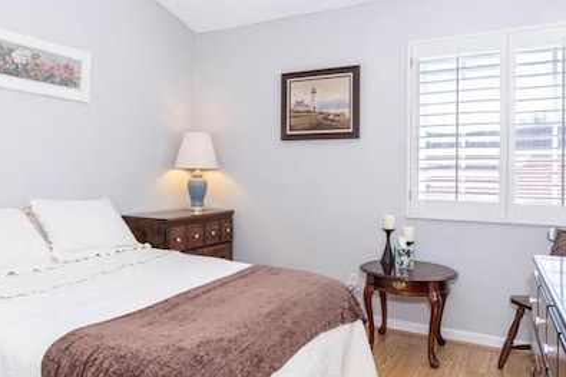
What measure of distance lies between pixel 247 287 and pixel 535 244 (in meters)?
2.09

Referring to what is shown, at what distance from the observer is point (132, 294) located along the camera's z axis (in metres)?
1.95

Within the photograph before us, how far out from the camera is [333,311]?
2.14m

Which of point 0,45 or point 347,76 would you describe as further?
point 347,76

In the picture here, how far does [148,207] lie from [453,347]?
2563 mm

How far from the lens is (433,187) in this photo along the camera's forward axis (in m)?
3.39

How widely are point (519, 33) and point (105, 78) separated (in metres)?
2.91

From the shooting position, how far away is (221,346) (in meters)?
1.45

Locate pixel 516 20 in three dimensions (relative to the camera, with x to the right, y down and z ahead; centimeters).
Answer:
(153, -111, 313)

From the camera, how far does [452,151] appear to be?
3315 millimetres

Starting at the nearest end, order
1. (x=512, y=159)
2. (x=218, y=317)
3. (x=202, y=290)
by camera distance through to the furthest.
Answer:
(x=218, y=317) → (x=202, y=290) → (x=512, y=159)

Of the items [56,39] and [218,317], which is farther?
[56,39]

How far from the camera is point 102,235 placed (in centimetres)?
277

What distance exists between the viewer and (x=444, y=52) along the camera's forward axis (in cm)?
333

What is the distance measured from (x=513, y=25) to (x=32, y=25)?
10.4 ft

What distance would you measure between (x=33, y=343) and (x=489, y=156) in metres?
2.91

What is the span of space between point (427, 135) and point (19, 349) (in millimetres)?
2859

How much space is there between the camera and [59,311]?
1.68m

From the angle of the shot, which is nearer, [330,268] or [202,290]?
[202,290]

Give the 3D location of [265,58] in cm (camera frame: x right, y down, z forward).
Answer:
(-16, -115, 400)

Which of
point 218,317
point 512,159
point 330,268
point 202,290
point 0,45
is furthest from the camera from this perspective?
point 330,268

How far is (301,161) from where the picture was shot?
3867mm

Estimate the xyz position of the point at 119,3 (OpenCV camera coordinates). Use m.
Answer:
(-1.29, -1.45, 3.48)
